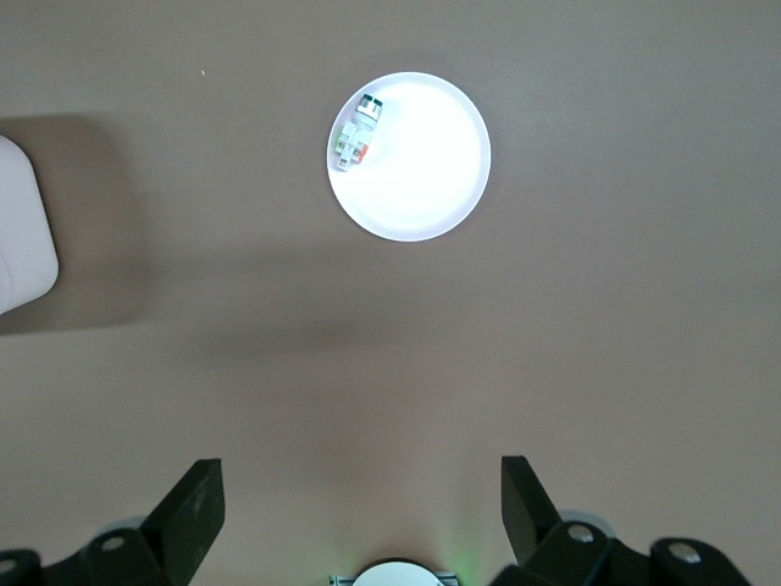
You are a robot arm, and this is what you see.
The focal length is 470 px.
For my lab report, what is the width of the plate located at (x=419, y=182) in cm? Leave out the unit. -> 18.5
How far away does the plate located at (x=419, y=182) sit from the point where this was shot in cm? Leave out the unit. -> 55.2
